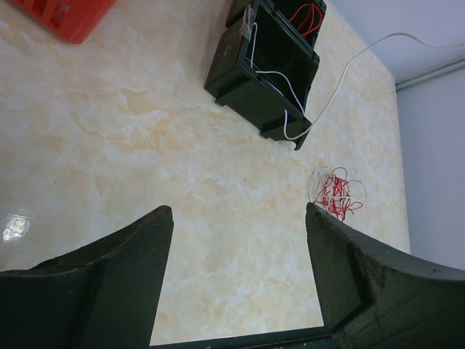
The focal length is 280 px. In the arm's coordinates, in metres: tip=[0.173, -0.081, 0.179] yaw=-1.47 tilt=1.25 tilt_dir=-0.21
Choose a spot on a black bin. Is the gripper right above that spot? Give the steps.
Black bin: at (235, 83)
Where the gripper would land: (121, 228)
Error right in the image ~ 0.098 m
Error up in the image ~ 0.174 m
Image right, in the arm's axes = (cos(yaw), sin(yaw)) = (cos(-1.47), sin(-1.47)) = (0.101, -0.995)
Image up, in the arm's axes = (-sin(yaw), cos(yaw)) = (0.995, 0.101)
Move = error right * image right + error up * image up = 0.098 * (0.101, -0.995) + 0.174 * (0.995, 0.101) = (0.183, -0.080) m
New position = tip + move = (0.173, -0.081) + (0.183, -0.080) = (0.356, -0.161) m
Length of the move = sqrt(0.183**2 + (-0.080)**2) = 0.200 m
Lined up (within 0.02 m)? 0.200 >= 0.02, so no
